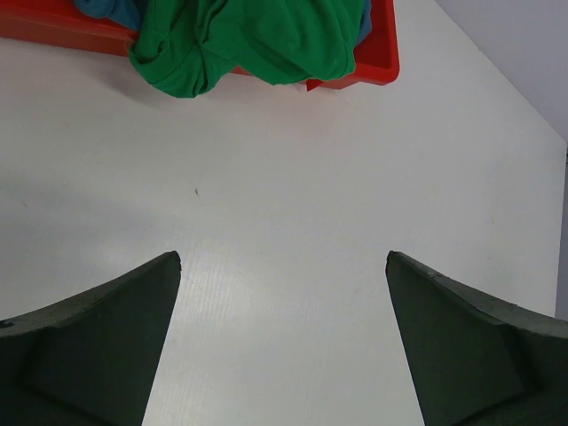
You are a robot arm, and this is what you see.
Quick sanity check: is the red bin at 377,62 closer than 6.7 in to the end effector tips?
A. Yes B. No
B.
